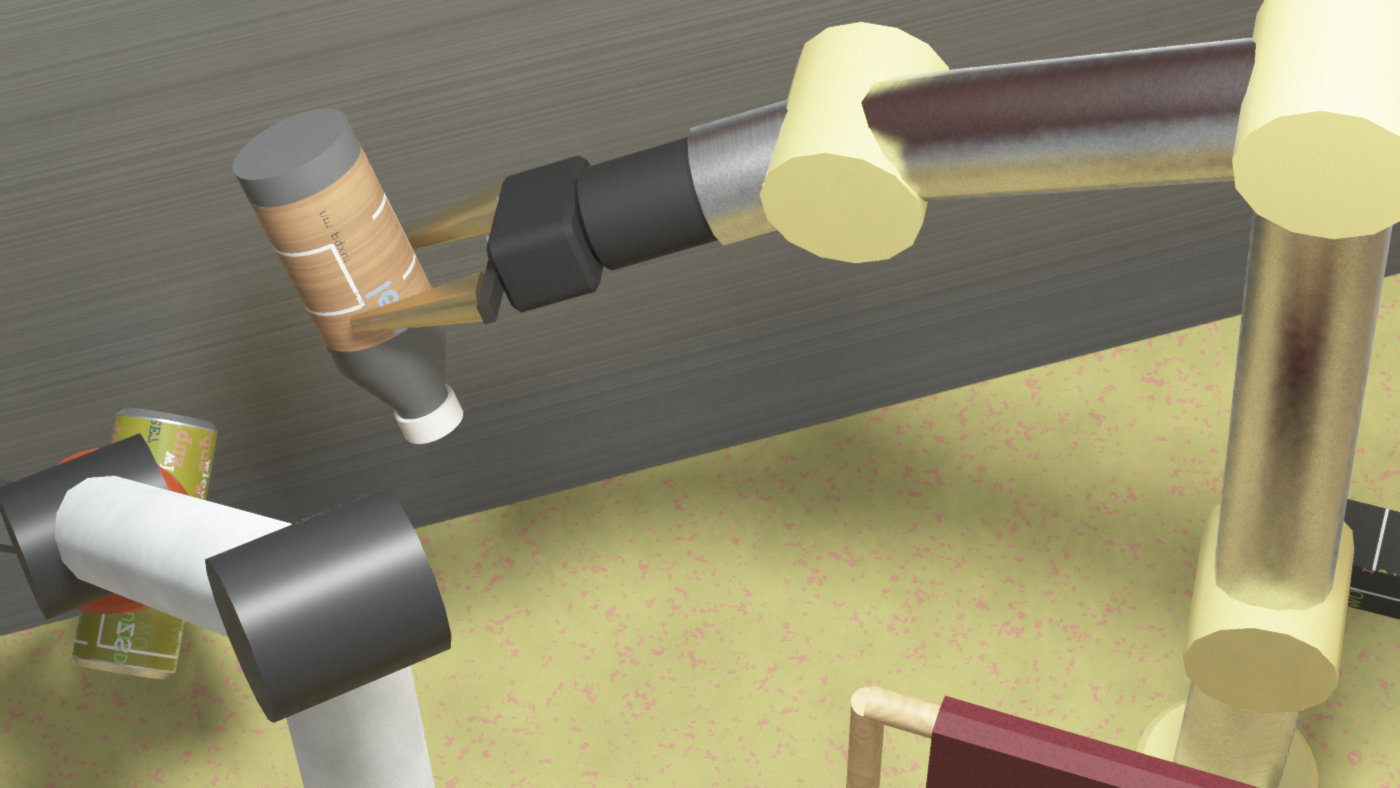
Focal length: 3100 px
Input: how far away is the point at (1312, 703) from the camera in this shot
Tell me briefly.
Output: Roughly 1.46 m.
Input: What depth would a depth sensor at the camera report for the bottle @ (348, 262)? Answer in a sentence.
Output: It's 1.39 m away.
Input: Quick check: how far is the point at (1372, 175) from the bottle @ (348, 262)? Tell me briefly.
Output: Just about 0.47 m.
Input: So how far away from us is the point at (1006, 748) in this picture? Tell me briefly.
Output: Depth: 1.31 m.
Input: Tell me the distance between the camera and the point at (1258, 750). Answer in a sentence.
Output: I'd estimate 1.52 m.
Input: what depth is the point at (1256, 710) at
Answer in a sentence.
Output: I'd say 1.47 m.
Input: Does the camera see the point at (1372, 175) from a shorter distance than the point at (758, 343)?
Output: Yes
